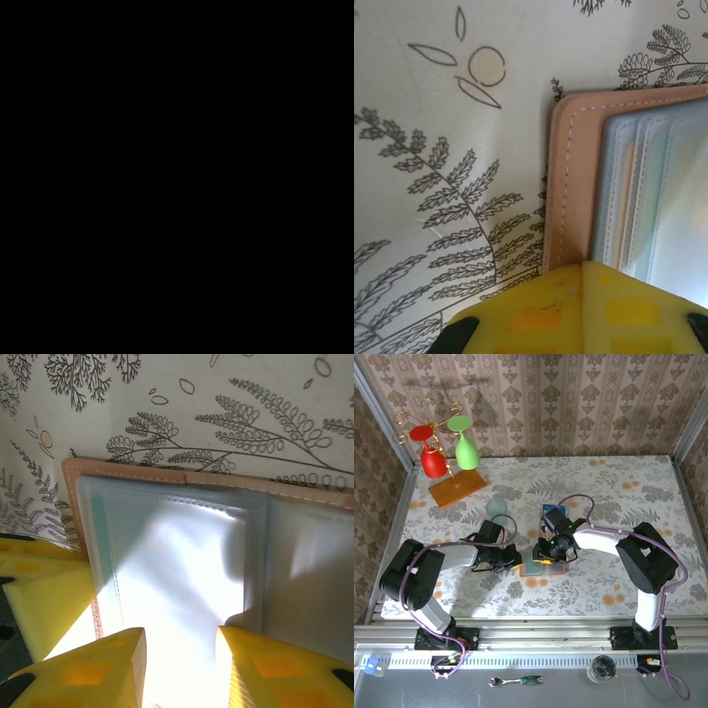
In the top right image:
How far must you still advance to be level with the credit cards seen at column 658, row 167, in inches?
0.7 in
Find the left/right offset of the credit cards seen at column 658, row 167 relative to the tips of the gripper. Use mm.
22 mm to the right
